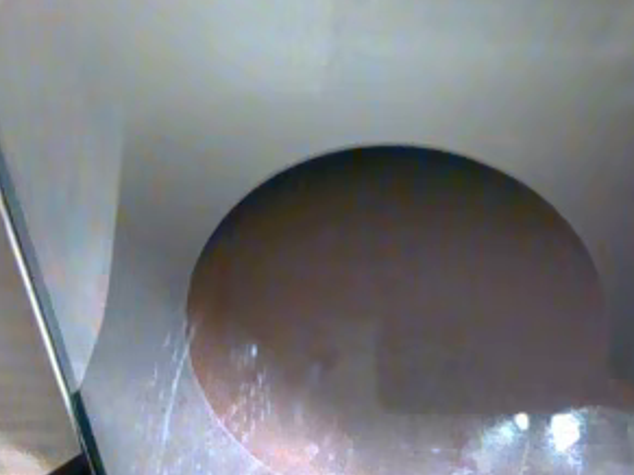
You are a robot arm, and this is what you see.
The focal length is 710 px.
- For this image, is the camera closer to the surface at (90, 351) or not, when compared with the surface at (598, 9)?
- no
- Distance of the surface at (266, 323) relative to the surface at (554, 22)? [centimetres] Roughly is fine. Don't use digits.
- five centimetres
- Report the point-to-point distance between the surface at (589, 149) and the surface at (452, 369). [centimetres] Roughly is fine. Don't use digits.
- three centimetres
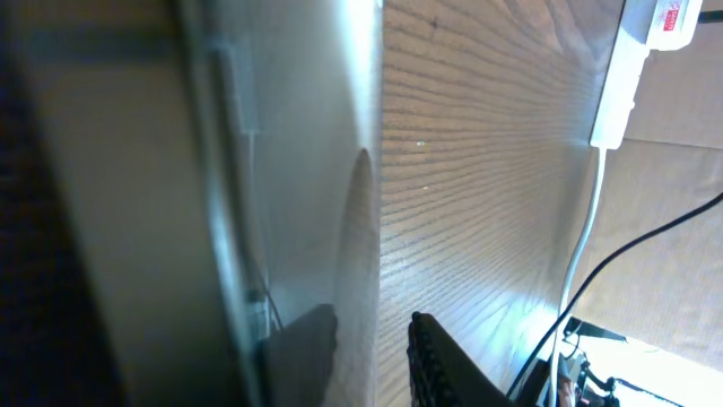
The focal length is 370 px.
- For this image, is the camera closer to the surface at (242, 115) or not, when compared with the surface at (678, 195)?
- yes
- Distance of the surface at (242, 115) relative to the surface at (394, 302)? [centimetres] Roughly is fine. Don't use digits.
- nine centimetres
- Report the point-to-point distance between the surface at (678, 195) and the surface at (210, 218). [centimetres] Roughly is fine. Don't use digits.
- ninety-one centimetres
